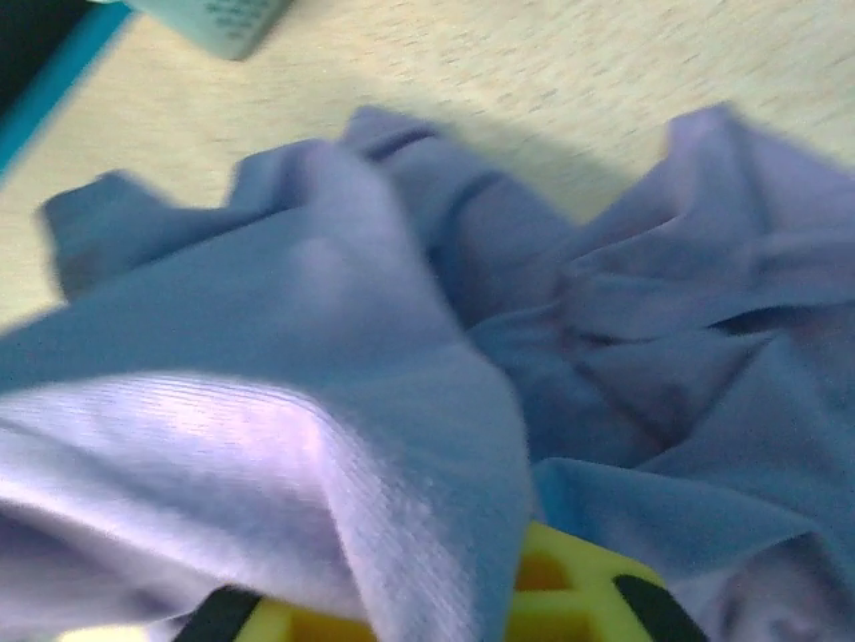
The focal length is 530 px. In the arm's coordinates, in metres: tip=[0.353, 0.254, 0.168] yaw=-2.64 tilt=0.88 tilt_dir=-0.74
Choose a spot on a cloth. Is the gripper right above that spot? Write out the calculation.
Cloth: at (669, 380)
Going straight down, the gripper lands at: (565, 522)
Offset right in the picture ≈ 0.049 m
Offset up in the picture ≈ 0.050 m
Picture right, in the arm's axes = (cos(yaw), sin(yaw)) = (cos(-2.64), sin(-2.64)) = (-0.877, -0.481)
Picture up, in the arm's axes = (-sin(yaw), cos(yaw)) = (0.481, -0.877)
Move = offset right × picture right + offset up × picture up = 0.049 × (-0.877, -0.481) + 0.050 × (0.481, -0.877) = (-0.019, -0.067) m
Target = tip + move = (0.353, 0.254) + (-0.019, -0.067) = (0.334, 0.187) m
Length of the move = √((-0.019)² + (-0.067)²) = 0.070 m
Lined up (within 0.02 m)? 0.070 ≥ 0.02, so no
